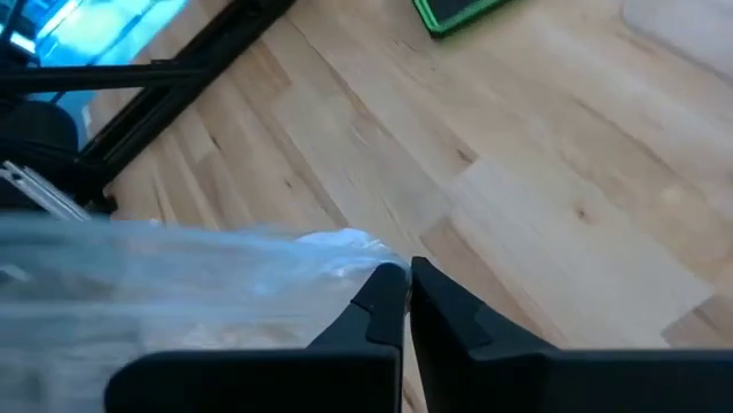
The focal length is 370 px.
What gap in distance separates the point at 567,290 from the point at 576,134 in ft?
0.405

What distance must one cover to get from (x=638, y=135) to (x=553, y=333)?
16.1 centimetres

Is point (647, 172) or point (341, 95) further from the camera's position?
point (341, 95)

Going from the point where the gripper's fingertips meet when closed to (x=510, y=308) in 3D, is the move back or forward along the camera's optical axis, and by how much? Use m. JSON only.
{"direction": "forward", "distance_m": 0.168}

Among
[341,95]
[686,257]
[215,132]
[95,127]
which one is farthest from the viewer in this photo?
[95,127]

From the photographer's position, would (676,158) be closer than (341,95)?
Yes

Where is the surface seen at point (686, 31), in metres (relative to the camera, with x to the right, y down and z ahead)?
(0.245, -0.137, 0.286)

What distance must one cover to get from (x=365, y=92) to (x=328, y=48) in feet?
0.271

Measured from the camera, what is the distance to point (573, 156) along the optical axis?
0.290 meters

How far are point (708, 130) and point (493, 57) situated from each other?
17.1 cm

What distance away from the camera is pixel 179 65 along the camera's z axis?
46.4 centimetres

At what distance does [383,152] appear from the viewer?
0.352 metres

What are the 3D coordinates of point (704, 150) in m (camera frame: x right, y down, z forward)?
(0.236, -0.041, 0.260)

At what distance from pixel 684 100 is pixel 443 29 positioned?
20.5 cm

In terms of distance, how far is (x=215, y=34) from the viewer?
473 mm

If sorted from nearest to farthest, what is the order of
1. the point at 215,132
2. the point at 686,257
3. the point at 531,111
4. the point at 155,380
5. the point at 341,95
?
the point at 155,380 < the point at 686,257 < the point at 531,111 < the point at 341,95 < the point at 215,132

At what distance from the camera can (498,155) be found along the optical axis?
0.312m

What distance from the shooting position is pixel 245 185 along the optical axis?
0.402 m

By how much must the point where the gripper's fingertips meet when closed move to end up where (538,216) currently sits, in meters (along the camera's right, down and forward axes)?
(0.120, -0.013, 0.178)

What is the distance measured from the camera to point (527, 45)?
1.083 feet

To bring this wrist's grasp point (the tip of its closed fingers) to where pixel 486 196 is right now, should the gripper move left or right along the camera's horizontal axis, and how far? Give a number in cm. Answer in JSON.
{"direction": "right", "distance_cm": 8.4}

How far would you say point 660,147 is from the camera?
270mm

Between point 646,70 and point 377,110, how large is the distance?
225mm

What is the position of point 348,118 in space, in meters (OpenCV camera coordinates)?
(-0.023, -0.091, 0.377)

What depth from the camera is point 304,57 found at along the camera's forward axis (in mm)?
424

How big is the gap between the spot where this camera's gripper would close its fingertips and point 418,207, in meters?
0.218

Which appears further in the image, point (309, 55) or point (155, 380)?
point (309, 55)
